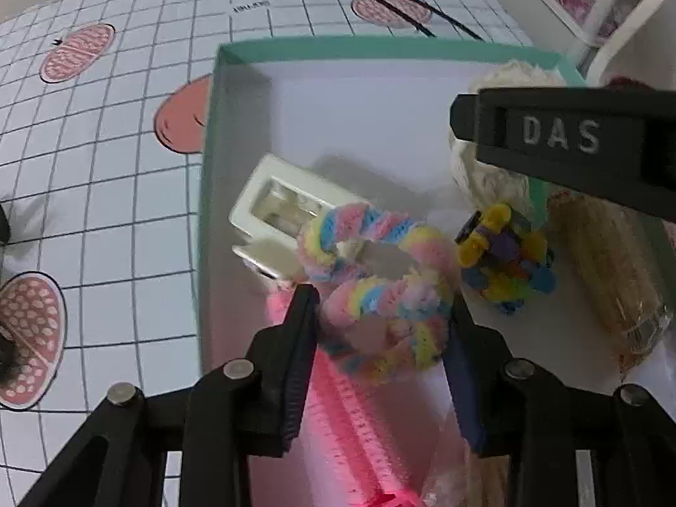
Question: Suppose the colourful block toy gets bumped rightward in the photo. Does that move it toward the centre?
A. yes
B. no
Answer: B

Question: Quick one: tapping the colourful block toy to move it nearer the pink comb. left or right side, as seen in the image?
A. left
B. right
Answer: B

